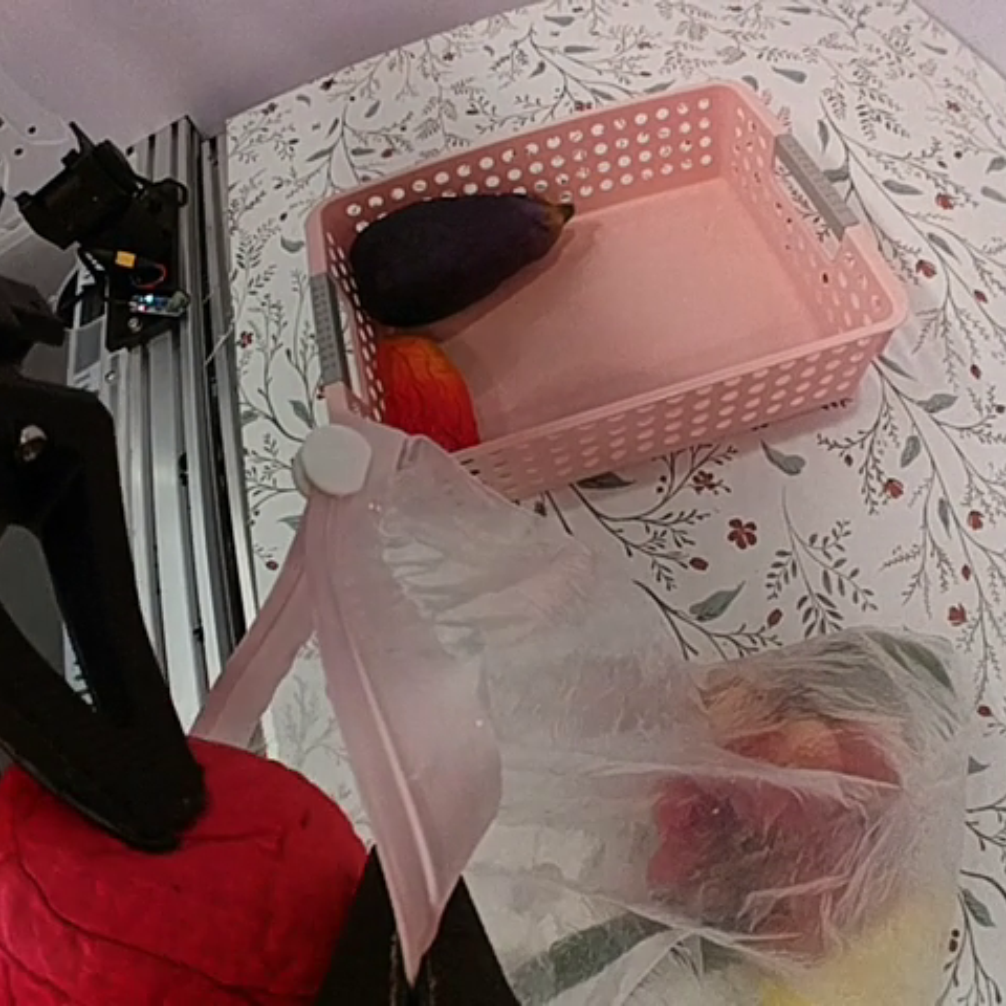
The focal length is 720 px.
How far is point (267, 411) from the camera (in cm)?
47.4
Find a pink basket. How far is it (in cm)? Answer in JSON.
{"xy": [698, 309], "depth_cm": 40.0}
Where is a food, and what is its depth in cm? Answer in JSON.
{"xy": [428, 260], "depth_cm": 40.1}
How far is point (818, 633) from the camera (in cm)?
31.3
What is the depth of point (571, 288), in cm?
43.4
